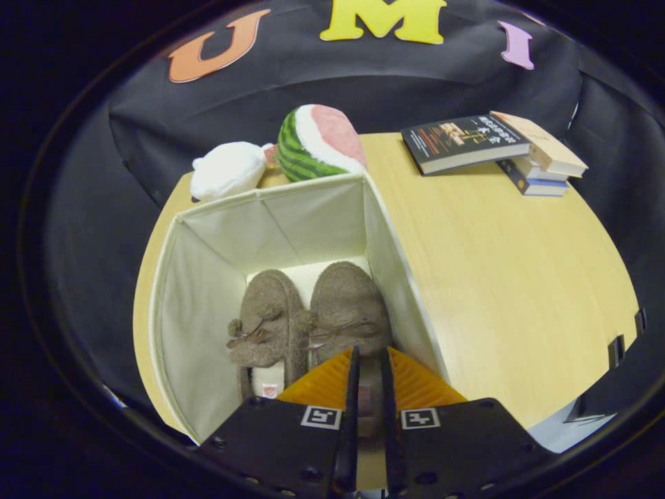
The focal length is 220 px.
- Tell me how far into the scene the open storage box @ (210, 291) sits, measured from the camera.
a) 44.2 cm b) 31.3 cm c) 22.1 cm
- c
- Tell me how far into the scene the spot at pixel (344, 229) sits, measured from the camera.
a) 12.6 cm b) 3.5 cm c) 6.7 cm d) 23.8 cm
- d
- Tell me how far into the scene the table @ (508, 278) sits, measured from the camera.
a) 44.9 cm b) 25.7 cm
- b
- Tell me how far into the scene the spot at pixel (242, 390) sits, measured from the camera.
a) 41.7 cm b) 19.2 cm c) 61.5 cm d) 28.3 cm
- b
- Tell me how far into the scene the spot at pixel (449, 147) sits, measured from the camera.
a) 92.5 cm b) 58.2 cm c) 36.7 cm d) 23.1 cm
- c
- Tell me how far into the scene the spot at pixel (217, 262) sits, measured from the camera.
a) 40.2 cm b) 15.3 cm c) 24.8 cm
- c
